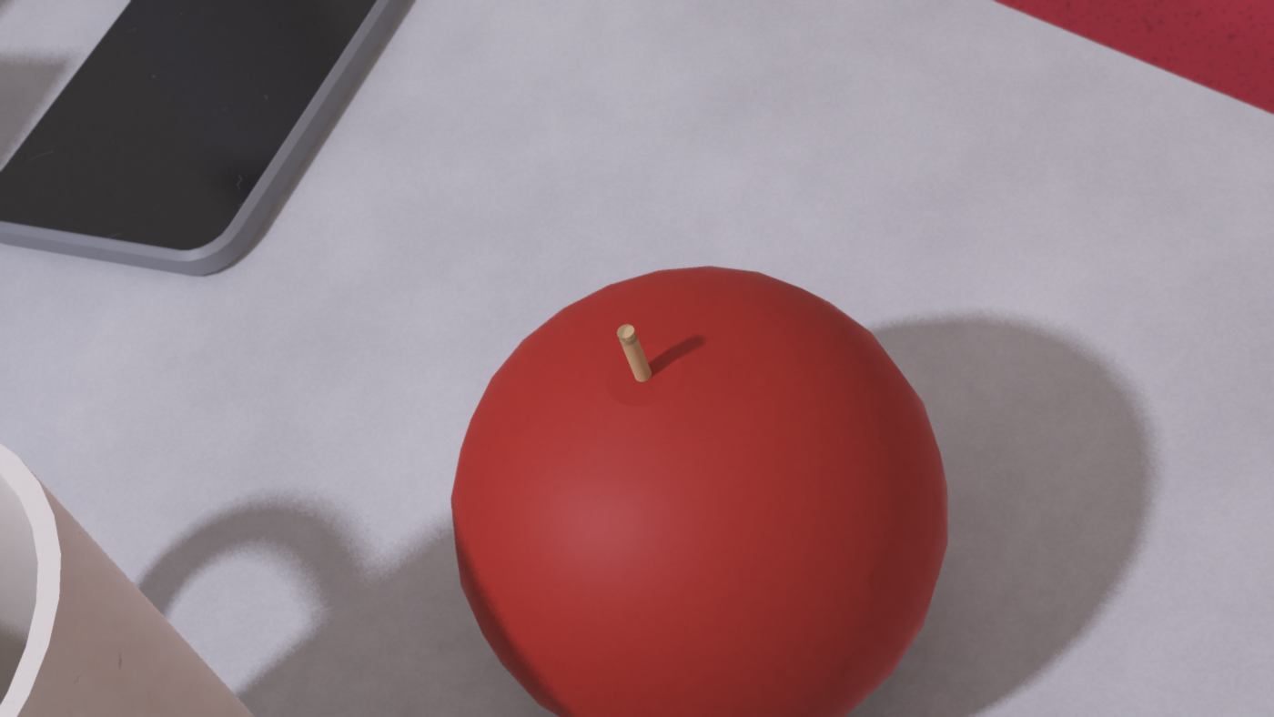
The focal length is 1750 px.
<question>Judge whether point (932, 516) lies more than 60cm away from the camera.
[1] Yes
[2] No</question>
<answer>2</answer>
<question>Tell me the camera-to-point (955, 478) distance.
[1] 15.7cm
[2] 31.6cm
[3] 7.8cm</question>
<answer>2</answer>
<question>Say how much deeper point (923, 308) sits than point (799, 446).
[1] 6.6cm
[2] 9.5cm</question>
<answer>2</answer>
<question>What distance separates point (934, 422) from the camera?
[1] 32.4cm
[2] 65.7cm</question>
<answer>1</answer>
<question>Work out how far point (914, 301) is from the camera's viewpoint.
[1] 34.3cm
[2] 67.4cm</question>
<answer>1</answer>
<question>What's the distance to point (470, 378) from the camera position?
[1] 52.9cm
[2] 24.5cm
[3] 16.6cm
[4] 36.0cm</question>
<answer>4</answer>
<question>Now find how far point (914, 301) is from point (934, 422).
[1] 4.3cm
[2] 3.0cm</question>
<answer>2</answer>
